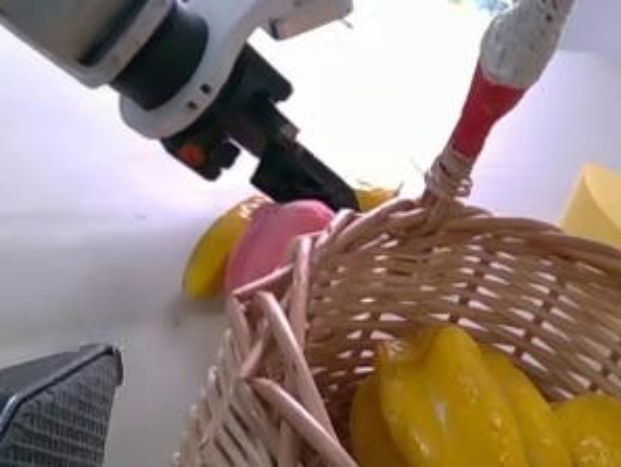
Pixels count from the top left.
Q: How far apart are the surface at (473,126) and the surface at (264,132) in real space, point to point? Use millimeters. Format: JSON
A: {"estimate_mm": 141}
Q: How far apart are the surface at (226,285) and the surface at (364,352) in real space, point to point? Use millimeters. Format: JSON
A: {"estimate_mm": 76}
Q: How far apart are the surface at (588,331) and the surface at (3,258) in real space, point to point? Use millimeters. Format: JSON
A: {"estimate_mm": 246}
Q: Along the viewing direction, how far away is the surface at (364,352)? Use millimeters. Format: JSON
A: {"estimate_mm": 301}
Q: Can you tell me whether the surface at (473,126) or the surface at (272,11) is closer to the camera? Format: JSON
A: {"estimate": "surface at (473,126)"}
